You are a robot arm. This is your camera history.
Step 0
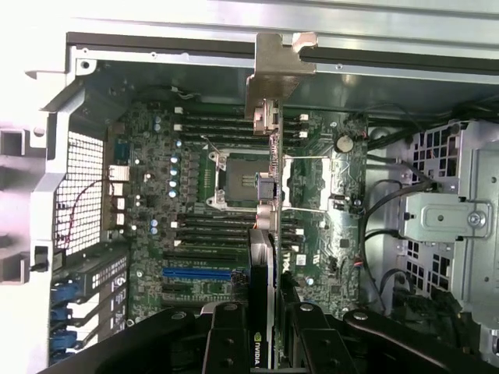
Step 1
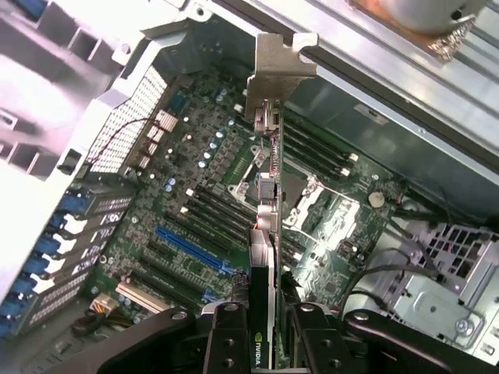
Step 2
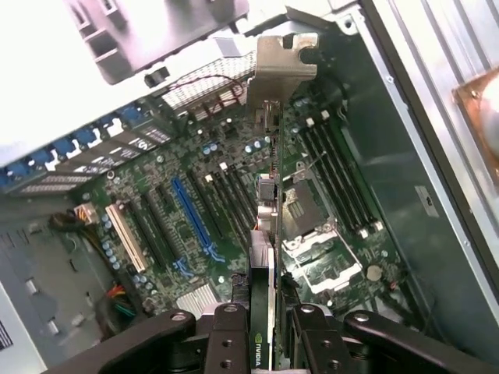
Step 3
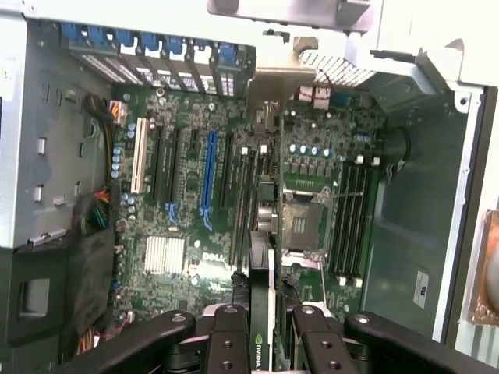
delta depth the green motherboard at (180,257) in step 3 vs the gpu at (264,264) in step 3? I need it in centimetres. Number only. 23.4
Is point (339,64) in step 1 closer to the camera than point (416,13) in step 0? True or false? True.
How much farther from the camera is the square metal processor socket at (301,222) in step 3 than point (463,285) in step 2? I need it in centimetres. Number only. 11.4
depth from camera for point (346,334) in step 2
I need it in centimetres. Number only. 9.7
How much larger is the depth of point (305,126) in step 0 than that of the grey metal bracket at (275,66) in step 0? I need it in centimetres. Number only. 24.8
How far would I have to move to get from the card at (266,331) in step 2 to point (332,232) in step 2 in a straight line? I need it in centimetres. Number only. 25.9
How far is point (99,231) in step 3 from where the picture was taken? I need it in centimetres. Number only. 31.4
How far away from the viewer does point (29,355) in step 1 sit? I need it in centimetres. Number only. 26.6
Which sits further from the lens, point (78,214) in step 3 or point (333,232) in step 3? point (333,232) in step 3
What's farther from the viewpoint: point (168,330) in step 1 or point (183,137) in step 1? point (183,137) in step 1
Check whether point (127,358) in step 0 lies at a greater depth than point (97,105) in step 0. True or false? False.
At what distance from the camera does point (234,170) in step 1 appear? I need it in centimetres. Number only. 37.4
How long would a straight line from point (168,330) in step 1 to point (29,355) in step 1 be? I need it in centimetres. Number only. 26.4
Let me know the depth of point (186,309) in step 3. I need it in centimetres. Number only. 37.7
